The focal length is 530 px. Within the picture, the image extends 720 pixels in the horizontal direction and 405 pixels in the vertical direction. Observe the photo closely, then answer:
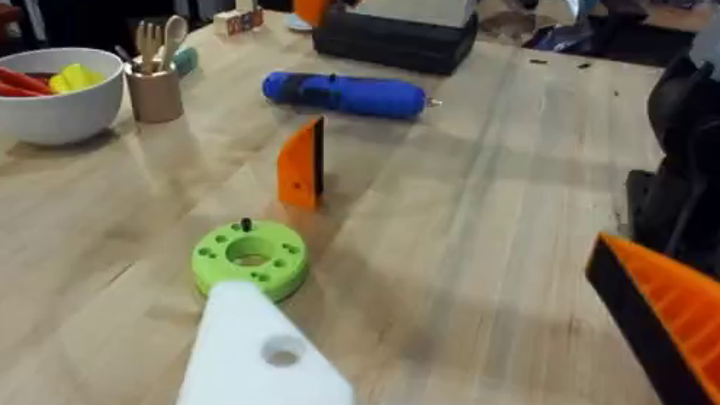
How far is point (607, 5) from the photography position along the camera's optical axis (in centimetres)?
164.1

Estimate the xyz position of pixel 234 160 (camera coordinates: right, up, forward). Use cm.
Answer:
(-13.5, 4.5, 56.6)

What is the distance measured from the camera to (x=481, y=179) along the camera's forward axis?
555 mm

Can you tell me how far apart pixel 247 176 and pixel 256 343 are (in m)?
0.42

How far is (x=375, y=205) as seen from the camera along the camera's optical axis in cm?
50.6

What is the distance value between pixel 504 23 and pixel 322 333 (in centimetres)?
134.8

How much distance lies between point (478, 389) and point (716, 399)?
0.21m

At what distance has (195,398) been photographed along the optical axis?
0.380ft

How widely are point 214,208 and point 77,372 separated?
194 mm

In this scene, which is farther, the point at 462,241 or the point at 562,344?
the point at 462,241

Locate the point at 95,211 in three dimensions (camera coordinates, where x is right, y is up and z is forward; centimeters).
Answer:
(-24.3, -0.8, 48.0)

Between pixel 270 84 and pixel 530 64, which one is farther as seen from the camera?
pixel 530 64

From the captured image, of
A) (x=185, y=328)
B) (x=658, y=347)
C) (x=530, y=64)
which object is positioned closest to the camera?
(x=658, y=347)

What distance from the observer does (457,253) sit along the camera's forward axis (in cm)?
45.0

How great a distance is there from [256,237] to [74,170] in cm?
24.4

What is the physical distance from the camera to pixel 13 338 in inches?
13.89

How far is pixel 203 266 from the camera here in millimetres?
393

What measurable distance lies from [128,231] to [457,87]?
0.49 meters

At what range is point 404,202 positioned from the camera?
0.51 metres

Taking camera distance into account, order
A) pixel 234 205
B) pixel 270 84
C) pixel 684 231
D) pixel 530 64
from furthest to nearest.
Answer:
pixel 530 64 → pixel 270 84 → pixel 234 205 → pixel 684 231

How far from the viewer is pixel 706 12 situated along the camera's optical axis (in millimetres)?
1755

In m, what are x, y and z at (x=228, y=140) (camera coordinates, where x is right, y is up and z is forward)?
(-0.150, 0.071, 0.604)

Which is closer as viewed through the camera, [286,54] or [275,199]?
[275,199]
